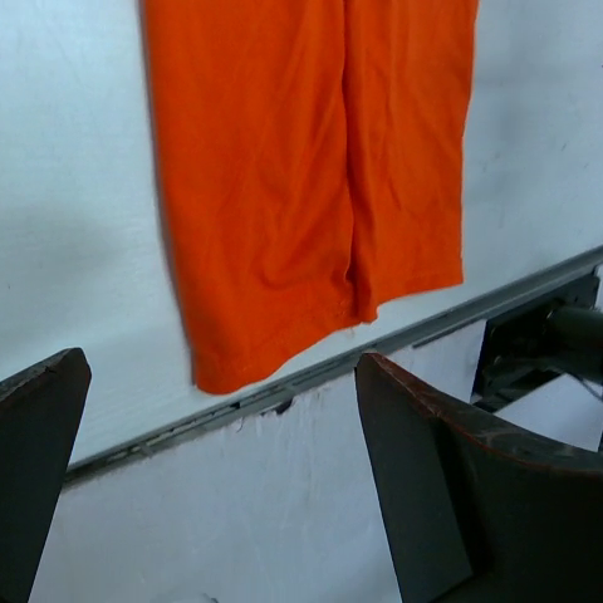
Q: Tell me how far the end effector's fingertips are from the orange cloth at <309, 116>.
A: The fingertips are 15.2 cm from the orange cloth at <309, 116>.
